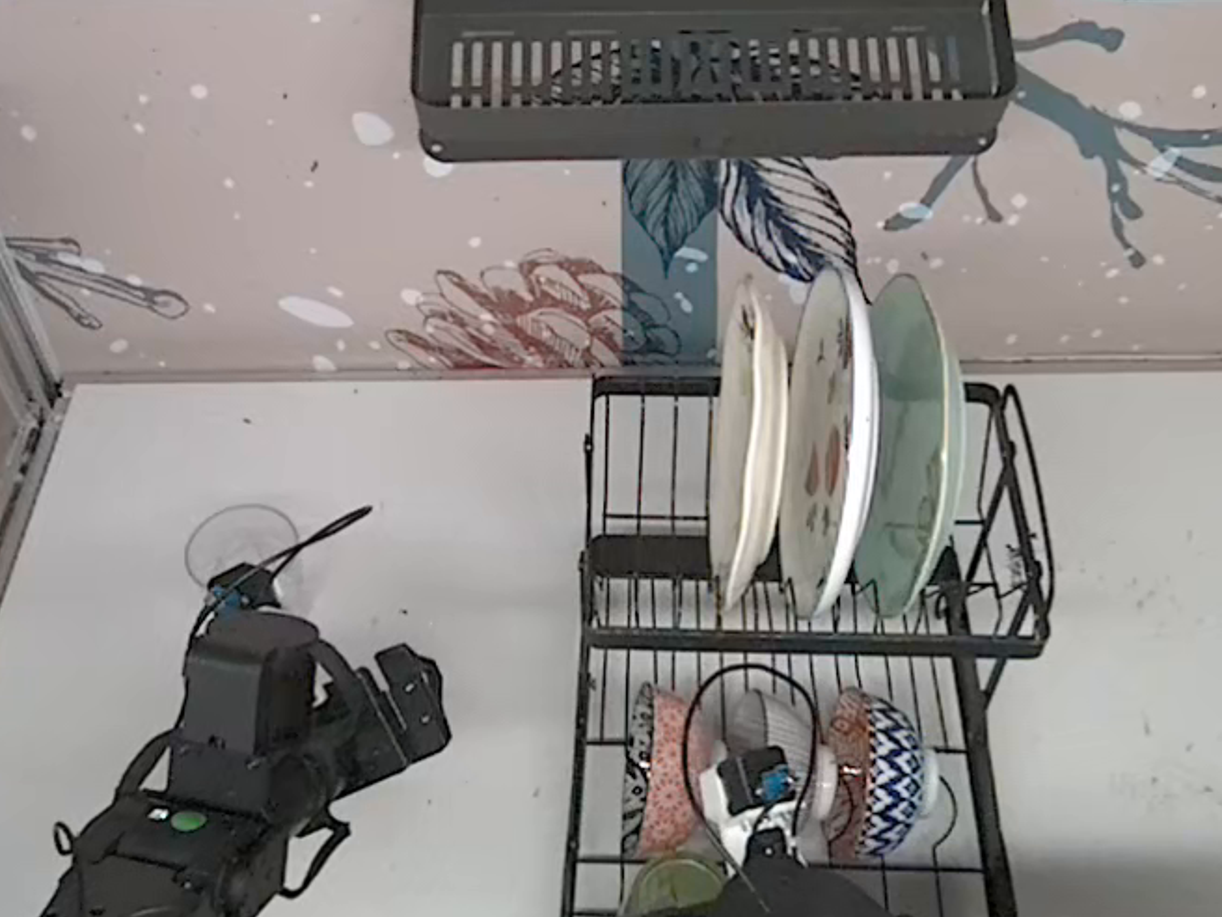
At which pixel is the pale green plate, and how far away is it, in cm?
(908, 532), 69.2 cm
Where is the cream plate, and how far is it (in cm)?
(747, 476), 69.6 cm
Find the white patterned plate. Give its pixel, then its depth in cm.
(837, 513), 69.2 cm
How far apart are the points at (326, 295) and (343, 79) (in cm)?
22.9
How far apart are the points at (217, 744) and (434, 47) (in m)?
0.53
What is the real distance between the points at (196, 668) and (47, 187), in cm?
63.1
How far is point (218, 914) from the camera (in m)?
0.61
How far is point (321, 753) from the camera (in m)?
0.74
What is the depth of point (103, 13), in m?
1.01
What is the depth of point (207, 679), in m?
0.66
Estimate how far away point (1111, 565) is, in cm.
109.2
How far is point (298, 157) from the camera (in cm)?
110.4
